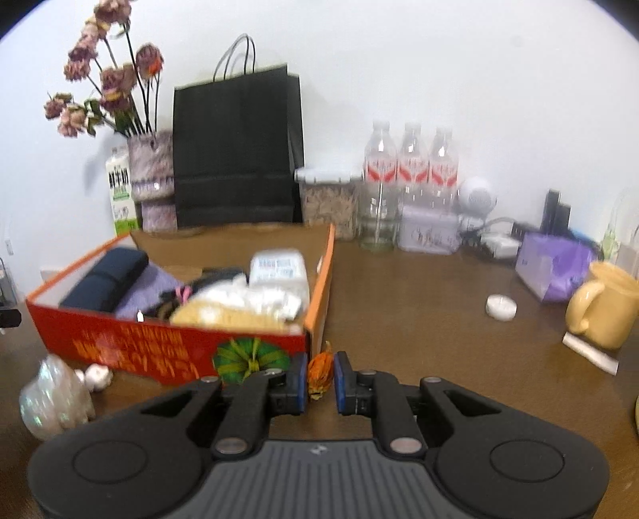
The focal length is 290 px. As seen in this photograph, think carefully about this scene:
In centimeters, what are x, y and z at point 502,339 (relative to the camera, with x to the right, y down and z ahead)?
(19.3, 5.4, 26.9)

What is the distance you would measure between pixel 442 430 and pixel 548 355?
270 mm

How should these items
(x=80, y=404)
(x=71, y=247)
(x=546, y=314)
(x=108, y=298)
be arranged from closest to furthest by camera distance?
1. (x=80, y=404)
2. (x=108, y=298)
3. (x=546, y=314)
4. (x=71, y=247)

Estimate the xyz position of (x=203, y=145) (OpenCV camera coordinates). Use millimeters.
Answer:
(-223, -273, 490)

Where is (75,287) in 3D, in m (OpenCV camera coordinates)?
(-0.285, -0.002, 0.259)

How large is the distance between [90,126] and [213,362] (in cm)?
63.2

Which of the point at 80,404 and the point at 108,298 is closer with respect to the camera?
the point at 80,404

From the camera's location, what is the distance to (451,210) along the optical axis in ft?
1.709

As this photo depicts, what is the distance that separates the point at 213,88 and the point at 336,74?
245mm

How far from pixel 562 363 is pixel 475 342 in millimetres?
105

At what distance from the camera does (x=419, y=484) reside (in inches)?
1.68

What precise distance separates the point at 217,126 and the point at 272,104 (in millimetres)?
116

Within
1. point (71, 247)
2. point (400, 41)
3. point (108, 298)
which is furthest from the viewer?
point (71, 247)

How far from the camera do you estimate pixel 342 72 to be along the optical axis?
0.481m

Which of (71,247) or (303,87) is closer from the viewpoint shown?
(303,87)

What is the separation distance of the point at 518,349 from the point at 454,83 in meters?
0.522

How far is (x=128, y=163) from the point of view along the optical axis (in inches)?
21.36

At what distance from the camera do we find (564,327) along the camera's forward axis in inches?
10.83

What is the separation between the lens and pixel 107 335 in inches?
7.78

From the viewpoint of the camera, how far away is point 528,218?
0.550 metres

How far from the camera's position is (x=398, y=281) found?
38.9 centimetres

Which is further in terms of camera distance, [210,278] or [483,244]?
[483,244]

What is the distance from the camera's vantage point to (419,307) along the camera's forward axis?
0.330 meters
